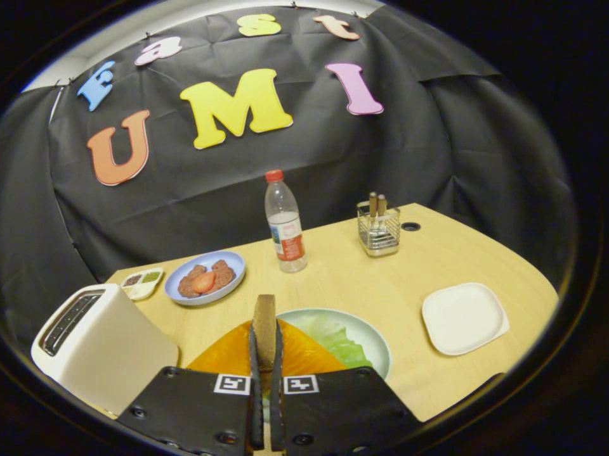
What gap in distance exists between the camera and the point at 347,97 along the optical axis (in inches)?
24.48

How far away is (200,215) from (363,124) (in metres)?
0.735

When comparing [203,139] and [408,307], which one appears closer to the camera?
[408,307]

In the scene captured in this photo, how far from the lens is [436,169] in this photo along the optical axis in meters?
0.761

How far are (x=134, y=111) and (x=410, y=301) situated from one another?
3.519 feet

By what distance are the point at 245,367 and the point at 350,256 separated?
16.33 inches

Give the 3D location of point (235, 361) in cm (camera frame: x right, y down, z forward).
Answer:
(-3.1, 7.7, 7.7)

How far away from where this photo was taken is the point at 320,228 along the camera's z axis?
675mm

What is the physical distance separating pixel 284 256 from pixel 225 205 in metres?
0.375

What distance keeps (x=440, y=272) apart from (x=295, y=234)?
308 mm

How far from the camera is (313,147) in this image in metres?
0.677

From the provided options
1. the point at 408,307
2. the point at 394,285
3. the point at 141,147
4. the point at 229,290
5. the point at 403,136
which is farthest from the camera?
the point at 403,136

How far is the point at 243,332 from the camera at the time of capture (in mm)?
113

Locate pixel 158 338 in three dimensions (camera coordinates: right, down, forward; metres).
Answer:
(-0.183, 0.168, 0.175)

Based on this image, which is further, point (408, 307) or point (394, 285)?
point (394, 285)

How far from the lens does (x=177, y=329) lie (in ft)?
0.910

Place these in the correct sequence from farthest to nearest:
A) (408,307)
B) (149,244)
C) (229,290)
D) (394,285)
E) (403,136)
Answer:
(403,136)
(149,244)
(229,290)
(394,285)
(408,307)

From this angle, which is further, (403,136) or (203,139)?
(403,136)

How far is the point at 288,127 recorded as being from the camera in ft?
2.096

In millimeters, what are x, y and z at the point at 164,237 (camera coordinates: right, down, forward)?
(-517, 40, 632)

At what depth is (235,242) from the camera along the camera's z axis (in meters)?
0.722

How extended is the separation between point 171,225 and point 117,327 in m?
0.610

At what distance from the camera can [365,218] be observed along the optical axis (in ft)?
1.388
